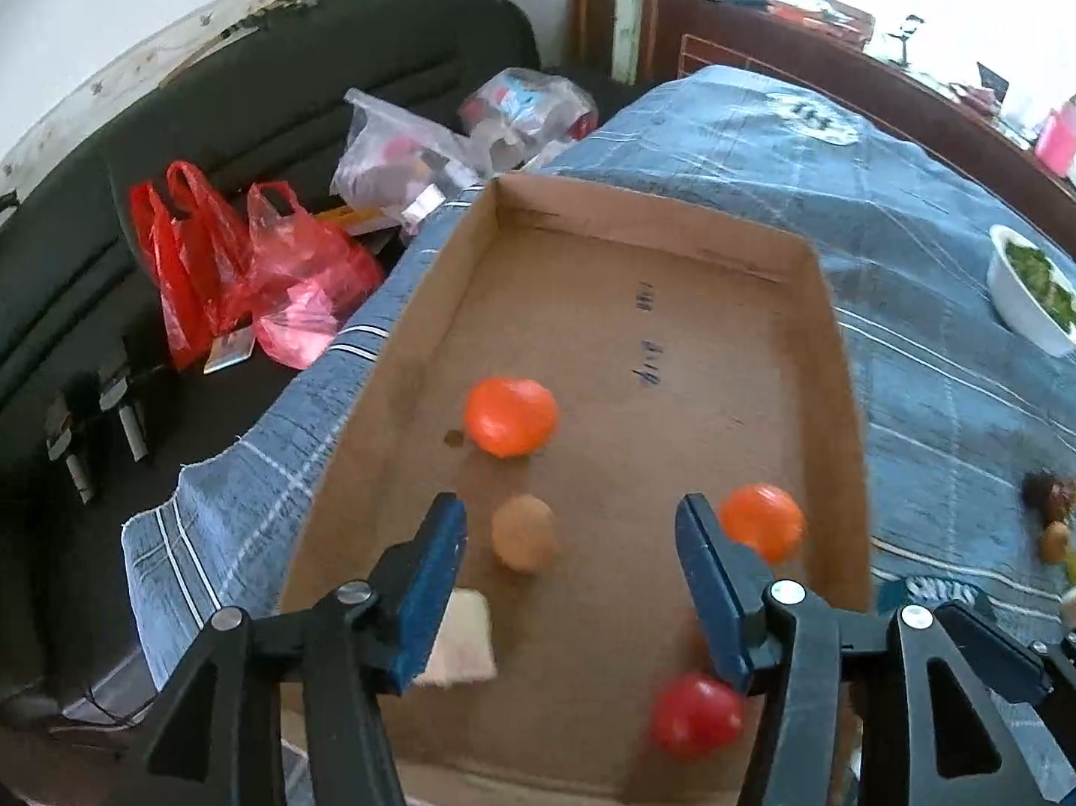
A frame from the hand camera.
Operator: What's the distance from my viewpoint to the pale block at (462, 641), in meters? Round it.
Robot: about 0.13 meters
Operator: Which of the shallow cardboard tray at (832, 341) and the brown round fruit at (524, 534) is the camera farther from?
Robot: the shallow cardboard tray
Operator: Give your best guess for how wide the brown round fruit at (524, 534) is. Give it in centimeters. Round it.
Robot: about 2 centimeters
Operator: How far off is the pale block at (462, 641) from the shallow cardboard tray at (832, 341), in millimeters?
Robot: about 217 millimeters
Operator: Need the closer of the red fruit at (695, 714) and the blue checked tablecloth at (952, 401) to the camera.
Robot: the red fruit
